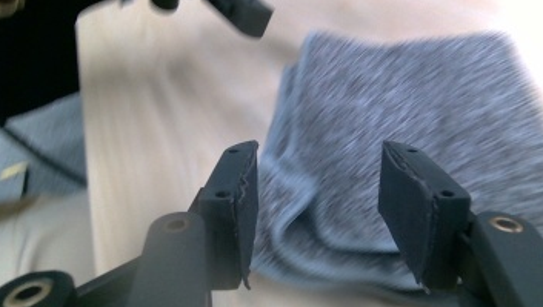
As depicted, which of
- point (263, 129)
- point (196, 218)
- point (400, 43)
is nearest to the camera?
point (196, 218)

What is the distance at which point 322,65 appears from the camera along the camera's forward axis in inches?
9.23

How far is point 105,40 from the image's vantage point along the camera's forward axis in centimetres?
38.2

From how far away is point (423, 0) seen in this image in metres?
0.279

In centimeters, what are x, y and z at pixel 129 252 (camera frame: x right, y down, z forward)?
(-7.4, 5.2, 18.1)

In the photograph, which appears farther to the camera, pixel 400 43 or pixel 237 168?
pixel 400 43

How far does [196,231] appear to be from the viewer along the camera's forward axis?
68 millimetres

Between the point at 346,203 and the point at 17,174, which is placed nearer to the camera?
the point at 346,203

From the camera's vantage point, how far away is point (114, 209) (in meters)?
0.204

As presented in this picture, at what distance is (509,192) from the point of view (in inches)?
5.85

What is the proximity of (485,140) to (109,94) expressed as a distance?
0.289 meters

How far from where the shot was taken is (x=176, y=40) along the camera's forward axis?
0.340 metres

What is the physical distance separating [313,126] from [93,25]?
1.186ft

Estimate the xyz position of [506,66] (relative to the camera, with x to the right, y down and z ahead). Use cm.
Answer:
(15.0, -5.5, 20.2)

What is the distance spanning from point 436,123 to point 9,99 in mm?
1708

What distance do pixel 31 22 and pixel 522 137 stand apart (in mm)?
1516

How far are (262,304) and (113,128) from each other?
187mm

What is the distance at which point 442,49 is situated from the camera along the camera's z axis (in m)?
0.224

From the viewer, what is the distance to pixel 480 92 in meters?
0.192

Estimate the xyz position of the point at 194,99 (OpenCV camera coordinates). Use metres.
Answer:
(-0.059, -0.042, 0.262)

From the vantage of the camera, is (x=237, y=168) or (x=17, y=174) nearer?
(x=237, y=168)

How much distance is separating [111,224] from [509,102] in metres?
0.240

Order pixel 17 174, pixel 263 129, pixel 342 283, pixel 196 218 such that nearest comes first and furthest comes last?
pixel 196 218 < pixel 342 283 < pixel 263 129 < pixel 17 174
